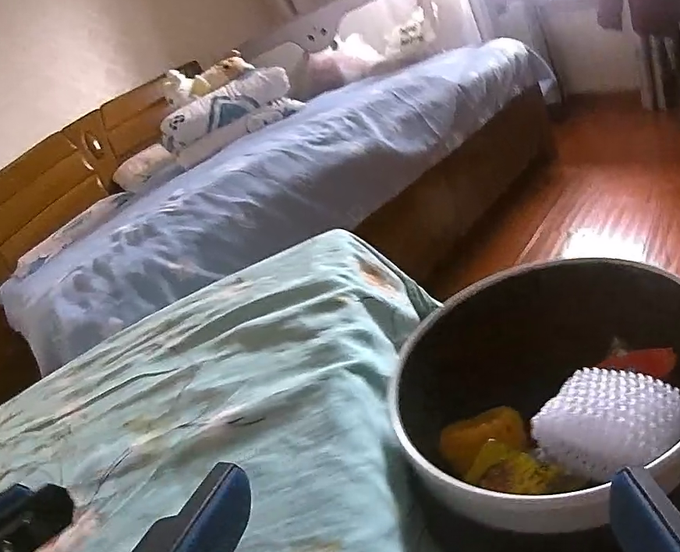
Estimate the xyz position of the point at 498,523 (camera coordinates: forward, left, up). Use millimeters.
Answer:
(189, -69, -112)

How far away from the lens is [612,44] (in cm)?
196.1

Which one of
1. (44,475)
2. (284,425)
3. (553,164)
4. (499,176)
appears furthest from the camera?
(553,164)

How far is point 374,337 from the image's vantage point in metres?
0.326

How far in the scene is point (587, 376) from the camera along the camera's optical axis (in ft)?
0.767

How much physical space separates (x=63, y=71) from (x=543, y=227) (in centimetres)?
264.2

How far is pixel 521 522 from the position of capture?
0.182 metres

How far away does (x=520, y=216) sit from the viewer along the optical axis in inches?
56.23

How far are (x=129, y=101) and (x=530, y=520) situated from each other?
9.731 ft

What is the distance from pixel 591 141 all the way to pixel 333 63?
1.266 metres

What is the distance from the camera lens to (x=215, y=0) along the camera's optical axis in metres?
2.911

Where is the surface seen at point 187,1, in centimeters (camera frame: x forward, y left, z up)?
(277.6, 109.7, 186.1)

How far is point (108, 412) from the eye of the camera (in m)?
0.399

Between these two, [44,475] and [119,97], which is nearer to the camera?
[44,475]

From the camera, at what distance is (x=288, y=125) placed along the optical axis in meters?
1.595

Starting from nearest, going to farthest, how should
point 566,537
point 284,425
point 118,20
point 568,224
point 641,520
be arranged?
point 641,520 → point 566,537 → point 284,425 → point 568,224 → point 118,20

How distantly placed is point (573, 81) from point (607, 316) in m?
2.440

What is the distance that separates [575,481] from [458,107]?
1.174 m

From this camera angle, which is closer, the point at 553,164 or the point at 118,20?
the point at 553,164

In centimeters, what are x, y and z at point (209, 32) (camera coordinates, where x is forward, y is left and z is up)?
(292.3, 94.4, 166.4)

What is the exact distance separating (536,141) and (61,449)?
5.601 feet

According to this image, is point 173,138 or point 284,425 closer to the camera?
point 284,425

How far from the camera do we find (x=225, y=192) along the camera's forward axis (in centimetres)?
83.3
